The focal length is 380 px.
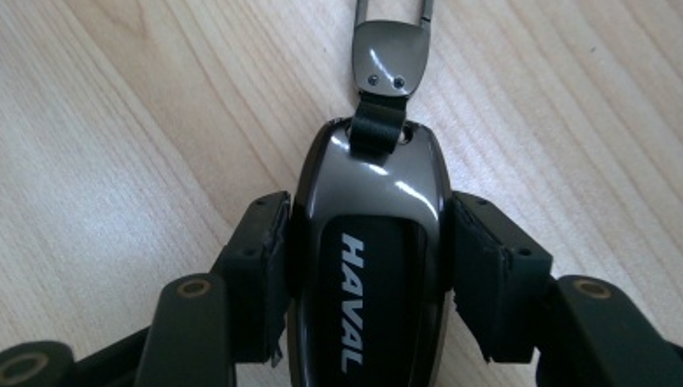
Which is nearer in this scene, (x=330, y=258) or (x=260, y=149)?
(x=330, y=258)

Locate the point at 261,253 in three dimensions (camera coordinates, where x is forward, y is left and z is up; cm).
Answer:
(6.9, 1.4, -1.1)

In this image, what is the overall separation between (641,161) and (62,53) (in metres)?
0.174

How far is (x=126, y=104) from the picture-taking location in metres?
0.114

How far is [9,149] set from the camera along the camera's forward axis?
0.114 meters

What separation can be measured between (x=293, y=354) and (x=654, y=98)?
4.76 inches

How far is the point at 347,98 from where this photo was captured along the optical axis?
11.2 centimetres

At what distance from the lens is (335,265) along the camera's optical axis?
8.0cm

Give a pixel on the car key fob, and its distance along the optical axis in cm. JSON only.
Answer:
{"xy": [368, 279], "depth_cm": 8.0}

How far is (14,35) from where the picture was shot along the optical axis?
0.115 meters

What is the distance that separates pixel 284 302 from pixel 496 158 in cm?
7.2

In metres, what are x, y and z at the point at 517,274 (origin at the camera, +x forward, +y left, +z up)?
(0.066, -0.031, -0.014)

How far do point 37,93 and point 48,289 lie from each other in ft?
0.197

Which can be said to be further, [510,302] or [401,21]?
[401,21]

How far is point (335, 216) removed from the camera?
0.261 feet

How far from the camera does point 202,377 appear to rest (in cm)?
4.8

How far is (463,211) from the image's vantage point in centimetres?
8.3
